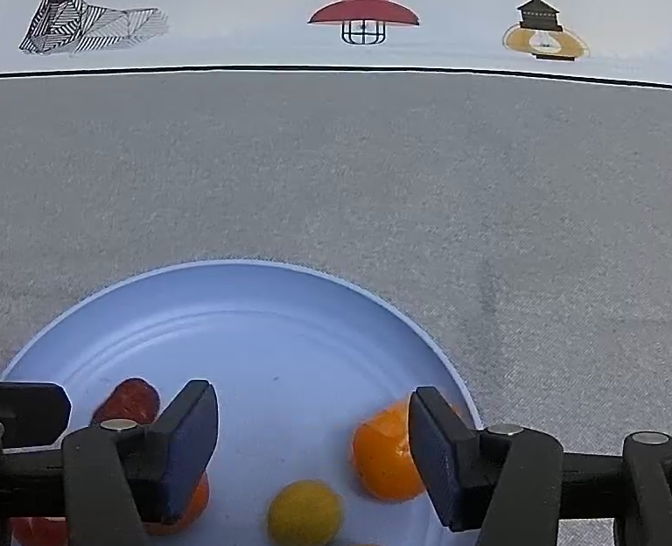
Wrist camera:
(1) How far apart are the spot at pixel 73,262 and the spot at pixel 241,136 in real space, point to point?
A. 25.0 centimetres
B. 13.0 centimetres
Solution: B
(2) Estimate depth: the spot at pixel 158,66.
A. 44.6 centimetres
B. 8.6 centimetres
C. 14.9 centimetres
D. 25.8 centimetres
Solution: A
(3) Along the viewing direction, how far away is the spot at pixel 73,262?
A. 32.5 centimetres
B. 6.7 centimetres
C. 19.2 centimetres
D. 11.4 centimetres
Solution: A
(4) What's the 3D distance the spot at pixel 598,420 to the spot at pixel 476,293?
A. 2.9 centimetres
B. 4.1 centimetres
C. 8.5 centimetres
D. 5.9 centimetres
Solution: C
